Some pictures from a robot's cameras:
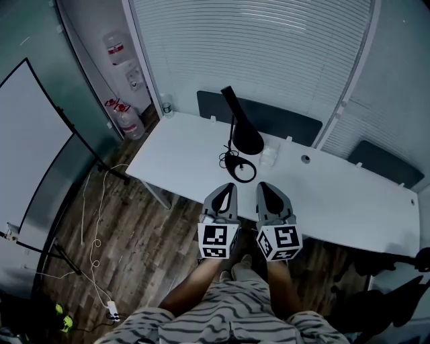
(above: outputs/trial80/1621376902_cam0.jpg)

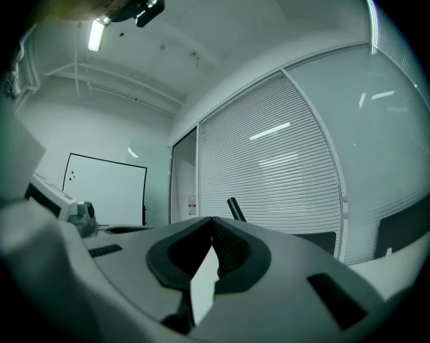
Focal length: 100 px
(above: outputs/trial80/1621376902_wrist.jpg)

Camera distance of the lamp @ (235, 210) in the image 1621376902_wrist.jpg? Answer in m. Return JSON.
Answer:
{"result_m": 0.43}
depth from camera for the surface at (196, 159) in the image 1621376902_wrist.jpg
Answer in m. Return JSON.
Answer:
{"result_m": 1.29}
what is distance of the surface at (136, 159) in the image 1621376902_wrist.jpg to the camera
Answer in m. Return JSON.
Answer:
{"result_m": 1.56}
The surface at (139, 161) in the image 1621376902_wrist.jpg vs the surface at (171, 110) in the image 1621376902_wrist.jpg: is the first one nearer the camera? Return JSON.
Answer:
{"result": true}
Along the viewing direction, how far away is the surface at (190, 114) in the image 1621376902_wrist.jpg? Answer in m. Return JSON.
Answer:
{"result_m": 1.66}
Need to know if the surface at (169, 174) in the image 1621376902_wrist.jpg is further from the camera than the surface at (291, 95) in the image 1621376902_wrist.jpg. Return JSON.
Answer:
{"result": true}
